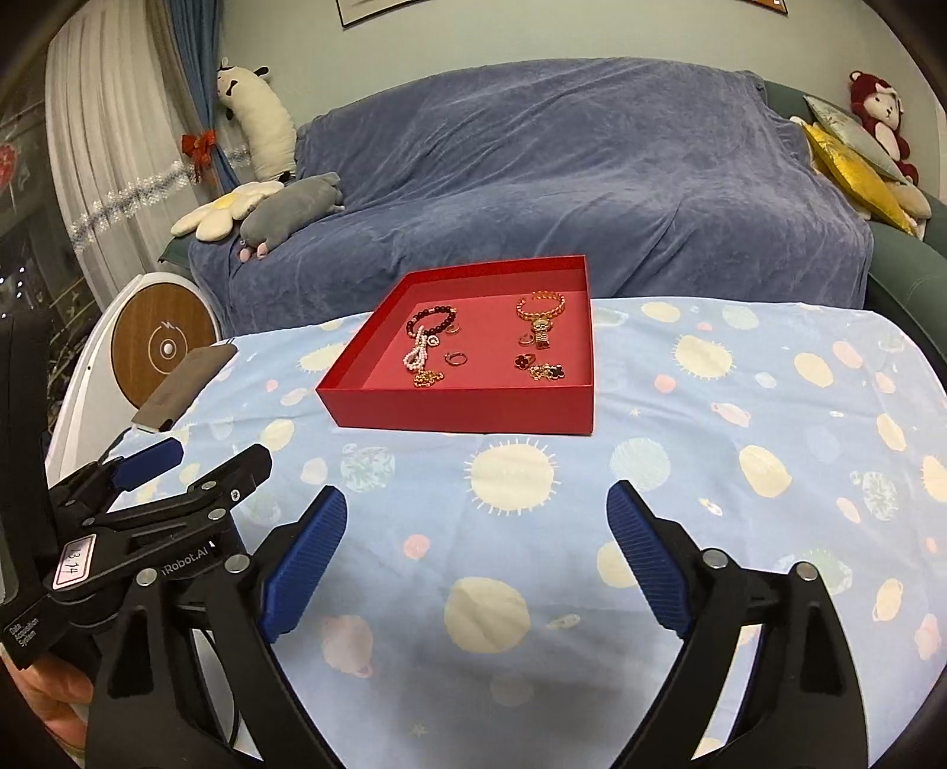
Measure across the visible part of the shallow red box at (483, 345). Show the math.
Physical span ≈ 25.1 cm
Endpoints: (348, 345), (592, 345)
Apparent span = 592 - 348 = 244 px
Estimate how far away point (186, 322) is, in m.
0.946
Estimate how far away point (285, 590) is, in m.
0.067
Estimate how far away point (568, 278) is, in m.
0.427
